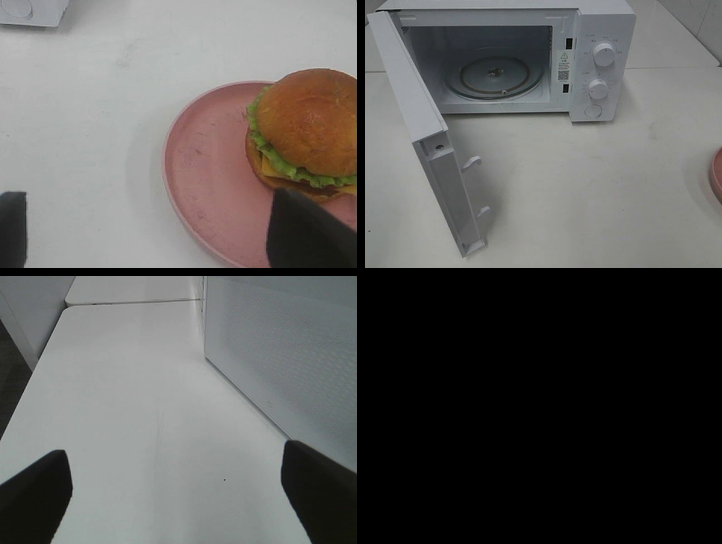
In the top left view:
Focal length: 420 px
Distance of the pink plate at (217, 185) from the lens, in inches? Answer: 15.7 in
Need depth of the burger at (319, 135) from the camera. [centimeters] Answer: 33.9 cm
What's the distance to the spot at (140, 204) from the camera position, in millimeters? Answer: 383 mm
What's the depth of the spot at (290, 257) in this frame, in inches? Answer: 4.4 in
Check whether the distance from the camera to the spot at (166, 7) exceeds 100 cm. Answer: No
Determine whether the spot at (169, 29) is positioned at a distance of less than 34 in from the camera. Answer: Yes
